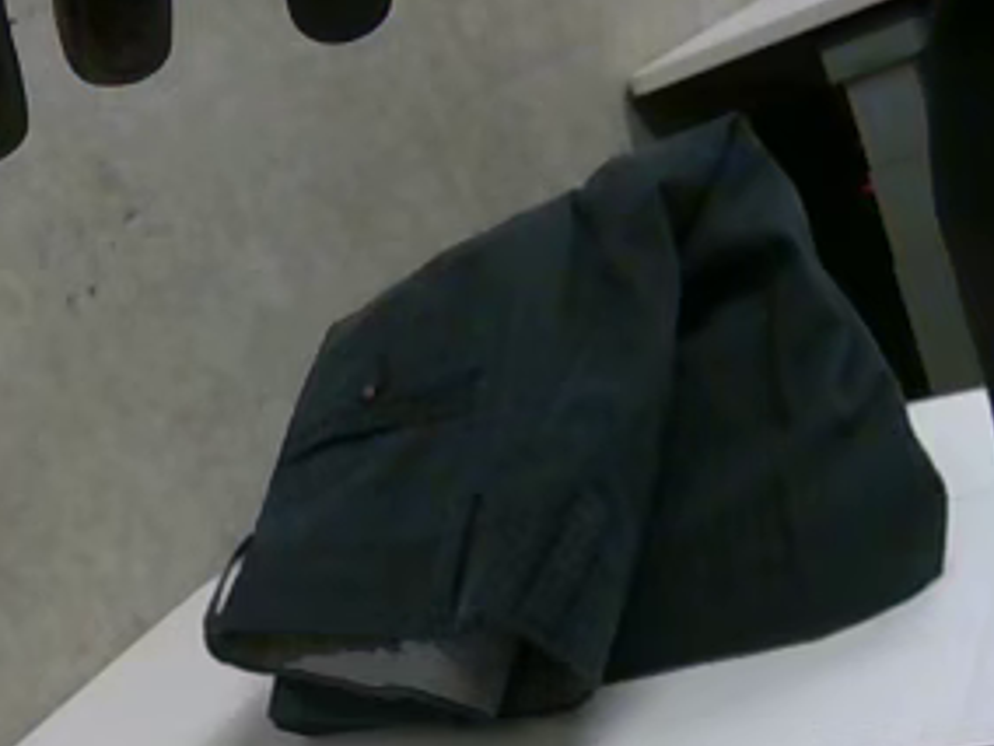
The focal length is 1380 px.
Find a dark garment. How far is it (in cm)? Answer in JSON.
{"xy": [586, 464], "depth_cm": 50.0}
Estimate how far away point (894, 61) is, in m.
1.517
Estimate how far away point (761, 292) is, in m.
0.527
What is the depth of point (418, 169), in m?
1.267
